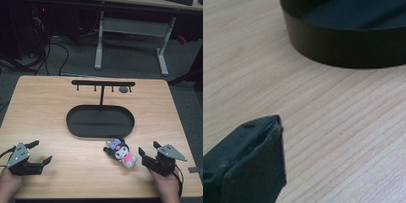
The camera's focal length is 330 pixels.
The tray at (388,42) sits 0.216 m from the camera.
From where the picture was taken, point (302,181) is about 0.166 m away.
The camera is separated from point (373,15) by 0.293 m.
